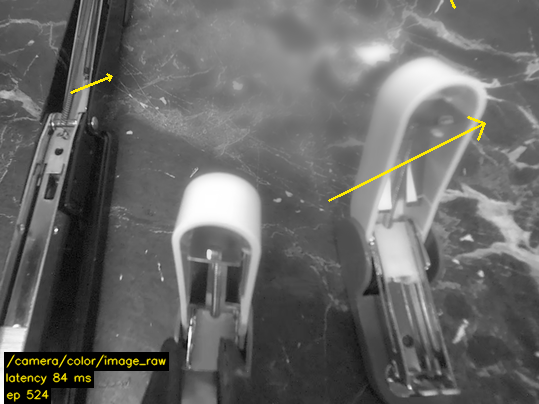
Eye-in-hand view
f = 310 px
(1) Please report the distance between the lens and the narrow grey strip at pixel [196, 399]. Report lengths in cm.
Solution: 8.1 cm
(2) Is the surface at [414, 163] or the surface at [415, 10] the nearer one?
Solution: the surface at [414, 163]
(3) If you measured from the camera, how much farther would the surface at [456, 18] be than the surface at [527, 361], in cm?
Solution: 5.2 cm
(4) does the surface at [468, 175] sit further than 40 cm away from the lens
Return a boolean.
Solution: false
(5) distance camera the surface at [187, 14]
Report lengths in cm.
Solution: 18.1 cm
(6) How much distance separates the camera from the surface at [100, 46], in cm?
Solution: 13.7 cm
